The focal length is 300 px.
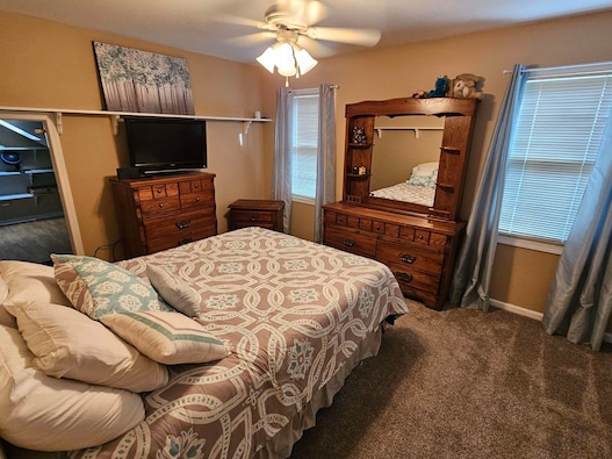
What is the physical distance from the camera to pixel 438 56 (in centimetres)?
269

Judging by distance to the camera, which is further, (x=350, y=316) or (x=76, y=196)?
(x=76, y=196)

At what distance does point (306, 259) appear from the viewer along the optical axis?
215 centimetres

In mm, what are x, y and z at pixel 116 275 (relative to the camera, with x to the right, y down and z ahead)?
(-871, 214, 1401)

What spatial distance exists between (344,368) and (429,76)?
259 centimetres

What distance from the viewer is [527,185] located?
2503 mm

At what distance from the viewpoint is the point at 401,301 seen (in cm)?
213

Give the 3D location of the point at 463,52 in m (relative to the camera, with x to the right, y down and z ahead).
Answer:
(1.34, -1.49, 2.57)

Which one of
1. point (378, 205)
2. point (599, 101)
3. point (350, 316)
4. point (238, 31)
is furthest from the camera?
point (378, 205)

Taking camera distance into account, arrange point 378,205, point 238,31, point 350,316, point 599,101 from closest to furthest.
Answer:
1. point 350,316
2. point 599,101
3. point 238,31
4. point 378,205

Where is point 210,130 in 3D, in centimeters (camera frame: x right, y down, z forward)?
(-115, -119, 368)

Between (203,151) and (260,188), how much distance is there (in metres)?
1.19

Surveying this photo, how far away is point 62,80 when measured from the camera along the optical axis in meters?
2.58

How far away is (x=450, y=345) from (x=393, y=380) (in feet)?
2.05

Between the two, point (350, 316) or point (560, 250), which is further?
point (560, 250)

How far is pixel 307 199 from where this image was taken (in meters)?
4.02

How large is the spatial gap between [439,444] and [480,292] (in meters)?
1.52

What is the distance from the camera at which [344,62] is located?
3.27 metres

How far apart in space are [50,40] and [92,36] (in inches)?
12.5

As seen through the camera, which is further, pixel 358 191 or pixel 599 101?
pixel 358 191

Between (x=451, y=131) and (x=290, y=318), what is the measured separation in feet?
7.06

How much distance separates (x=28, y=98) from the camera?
2.45 m

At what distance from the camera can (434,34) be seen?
256 centimetres
